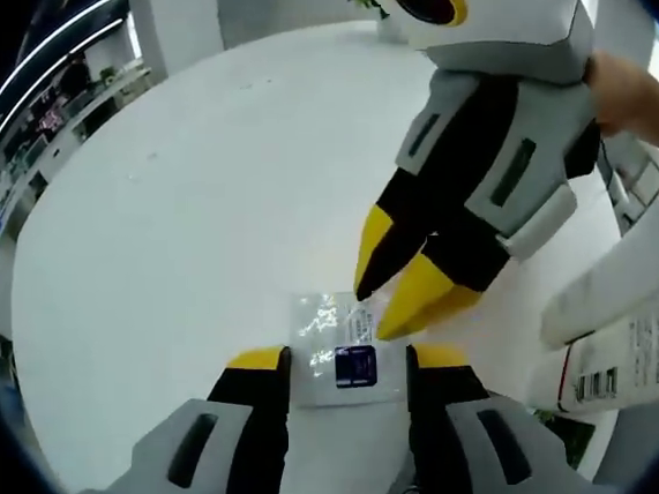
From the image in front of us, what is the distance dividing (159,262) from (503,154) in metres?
0.219

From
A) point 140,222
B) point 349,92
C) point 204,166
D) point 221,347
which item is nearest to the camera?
point 221,347

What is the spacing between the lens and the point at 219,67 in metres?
0.470

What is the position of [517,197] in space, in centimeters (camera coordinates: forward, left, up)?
(5.9, -5.9, 1.5)

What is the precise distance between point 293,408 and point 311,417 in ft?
0.034

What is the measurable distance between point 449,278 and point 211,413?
9.0cm

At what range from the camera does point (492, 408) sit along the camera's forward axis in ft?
0.160

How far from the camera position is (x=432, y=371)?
77 mm

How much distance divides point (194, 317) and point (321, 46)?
2.244 ft

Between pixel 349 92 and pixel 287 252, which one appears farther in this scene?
pixel 349 92

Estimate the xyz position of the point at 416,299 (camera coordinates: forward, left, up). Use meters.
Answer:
(0.087, -0.033, -0.020)

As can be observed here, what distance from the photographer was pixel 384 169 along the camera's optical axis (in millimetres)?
197

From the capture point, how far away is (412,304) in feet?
0.289

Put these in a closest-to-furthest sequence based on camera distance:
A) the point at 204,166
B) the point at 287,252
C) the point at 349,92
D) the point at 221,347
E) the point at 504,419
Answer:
the point at 504,419 → the point at 221,347 → the point at 287,252 → the point at 204,166 → the point at 349,92

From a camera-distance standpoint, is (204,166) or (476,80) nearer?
(476,80)

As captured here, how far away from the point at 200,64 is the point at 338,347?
91.5 centimetres

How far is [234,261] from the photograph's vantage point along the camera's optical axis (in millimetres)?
156

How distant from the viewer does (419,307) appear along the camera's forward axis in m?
0.085

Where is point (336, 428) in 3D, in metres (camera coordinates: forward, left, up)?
(0.100, -0.002, -0.093)

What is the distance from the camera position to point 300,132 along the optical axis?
234 millimetres

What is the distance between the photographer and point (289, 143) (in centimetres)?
22.3

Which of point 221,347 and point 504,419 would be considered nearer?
point 504,419

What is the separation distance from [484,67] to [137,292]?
0.254m
